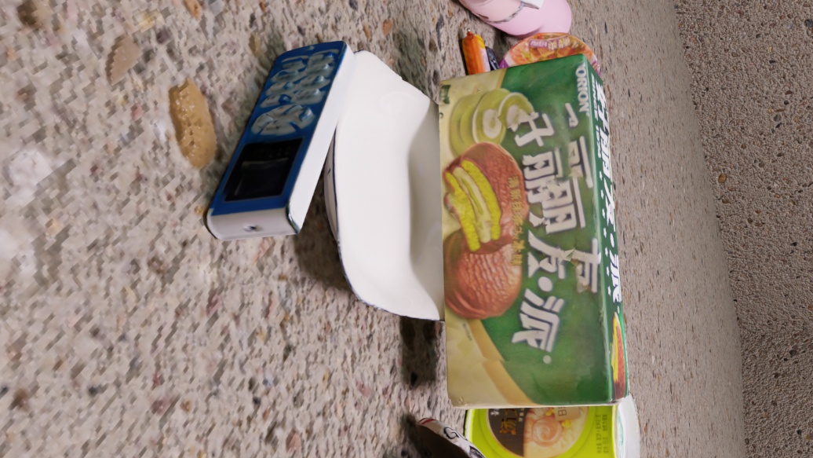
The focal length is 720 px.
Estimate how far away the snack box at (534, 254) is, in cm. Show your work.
Opposite edges: (522, 64), (538, 406)
Actual size ≈ 24.4 cm
Size in the image = √((538 - 522)² + (406 - 64)²) = 342 px
Distance = focal length × actual size / size in the image = 720 × 24.4 / 342 = 51.4 cm
